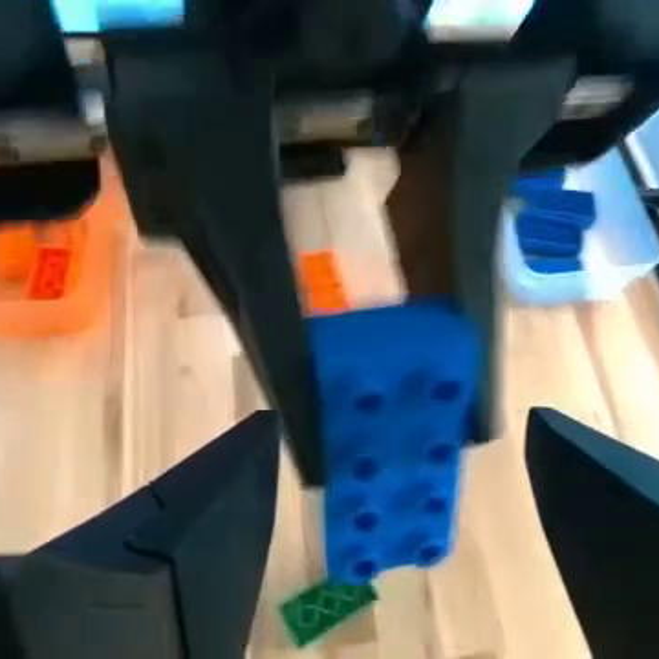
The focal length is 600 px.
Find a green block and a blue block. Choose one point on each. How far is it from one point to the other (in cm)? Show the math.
Green block: pixel (324, 604), depth ~ 40.5 cm
Blue block: pixel (398, 356), depth ~ 11.3 cm
Offset in the image plane ~ 18.4 cm
Depth offset = 40.5 - 11.3 = 29.2 cm
Total distance = sqrt(offset in the image plane**2 + depth offset**2) = sqrt(18.4**2 + 29.2**2) = 34.5 cm
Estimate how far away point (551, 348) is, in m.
0.52
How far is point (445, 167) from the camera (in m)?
0.12
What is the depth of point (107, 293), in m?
0.52
